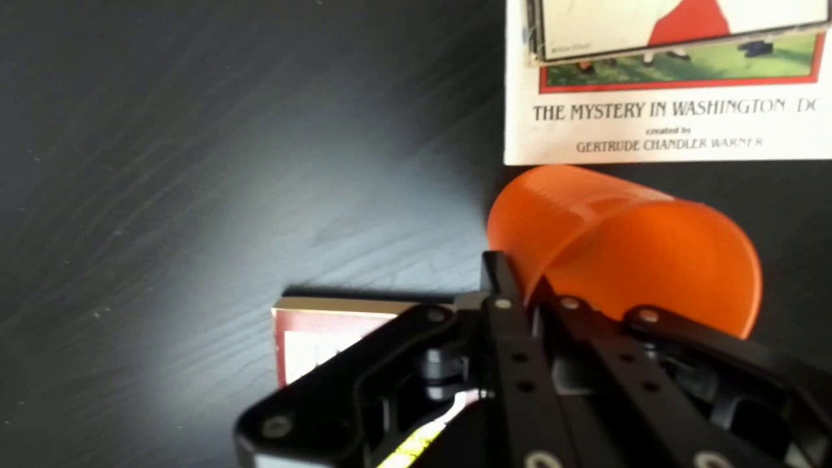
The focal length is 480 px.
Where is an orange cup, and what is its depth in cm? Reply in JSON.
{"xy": [634, 247], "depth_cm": 21.1}
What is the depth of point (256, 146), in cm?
22.4
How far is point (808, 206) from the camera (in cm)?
22.0
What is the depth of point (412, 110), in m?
0.21
